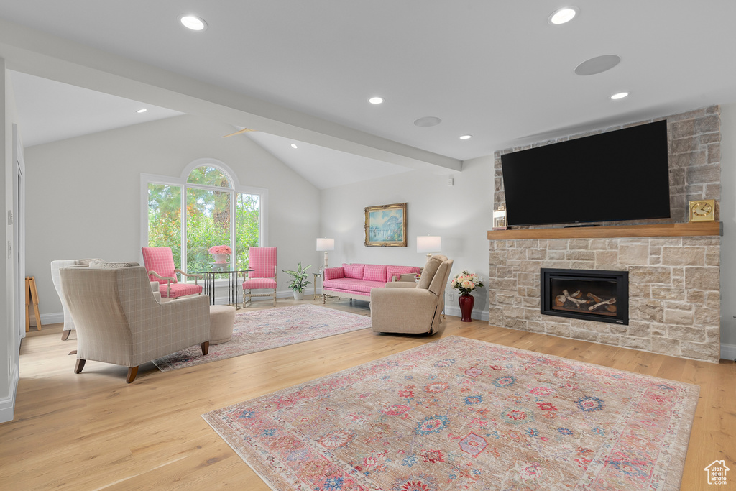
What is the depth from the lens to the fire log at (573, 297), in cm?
448.0
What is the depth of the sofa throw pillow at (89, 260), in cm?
406.2
